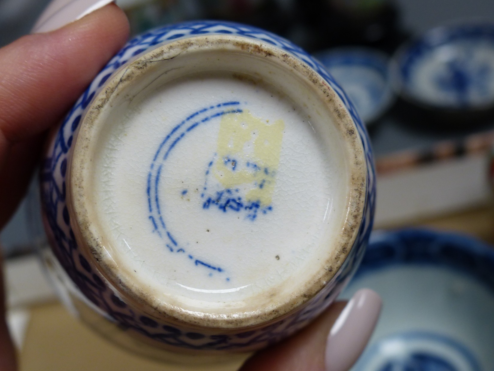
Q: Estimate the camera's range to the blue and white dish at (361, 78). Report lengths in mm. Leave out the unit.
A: 508
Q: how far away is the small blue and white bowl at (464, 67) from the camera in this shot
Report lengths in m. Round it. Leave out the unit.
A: 0.51
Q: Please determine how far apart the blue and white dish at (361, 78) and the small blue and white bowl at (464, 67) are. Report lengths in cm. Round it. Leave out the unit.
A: 6
